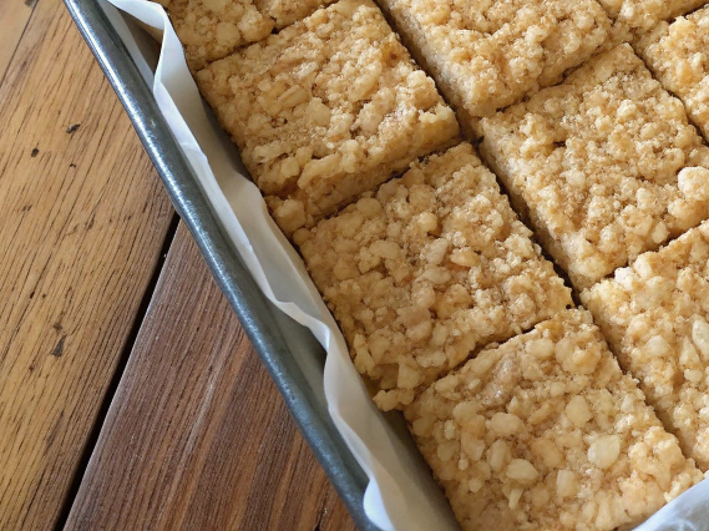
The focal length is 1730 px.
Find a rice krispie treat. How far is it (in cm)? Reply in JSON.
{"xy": [546, 441], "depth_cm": 43.9}
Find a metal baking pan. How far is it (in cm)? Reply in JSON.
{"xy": [216, 243], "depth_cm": 43.4}
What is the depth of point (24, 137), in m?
0.522
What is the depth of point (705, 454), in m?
0.439
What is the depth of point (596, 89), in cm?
49.1
